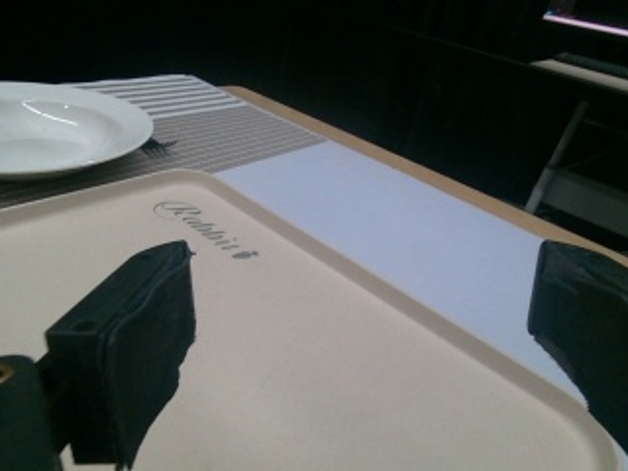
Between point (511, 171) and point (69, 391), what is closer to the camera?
point (69, 391)

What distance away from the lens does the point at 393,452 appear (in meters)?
0.21

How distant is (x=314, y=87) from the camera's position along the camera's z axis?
5.787 feet

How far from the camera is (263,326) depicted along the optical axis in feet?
0.86

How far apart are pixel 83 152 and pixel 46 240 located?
0.14 metres

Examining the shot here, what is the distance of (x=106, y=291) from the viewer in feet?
0.24

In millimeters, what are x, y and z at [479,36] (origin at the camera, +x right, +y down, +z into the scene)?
(613, -736, 1553)

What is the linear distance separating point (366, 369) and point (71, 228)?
22.9 centimetres

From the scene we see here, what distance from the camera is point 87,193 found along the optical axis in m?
0.33

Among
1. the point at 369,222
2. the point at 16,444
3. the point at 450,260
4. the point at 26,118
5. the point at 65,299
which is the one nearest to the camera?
the point at 16,444

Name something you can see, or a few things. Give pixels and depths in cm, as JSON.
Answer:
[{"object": "plate", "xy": [22, 124], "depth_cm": 42.4}, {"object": "bare tray", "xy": [320, 354], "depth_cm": 25.2}]

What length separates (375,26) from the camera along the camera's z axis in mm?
1230

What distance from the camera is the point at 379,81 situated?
1.66m

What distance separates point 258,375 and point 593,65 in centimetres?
148.4

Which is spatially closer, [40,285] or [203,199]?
[40,285]

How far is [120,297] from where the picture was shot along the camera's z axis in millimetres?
71

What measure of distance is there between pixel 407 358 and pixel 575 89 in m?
1.11

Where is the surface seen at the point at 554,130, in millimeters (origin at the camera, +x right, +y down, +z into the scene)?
(903, -394, 1574)
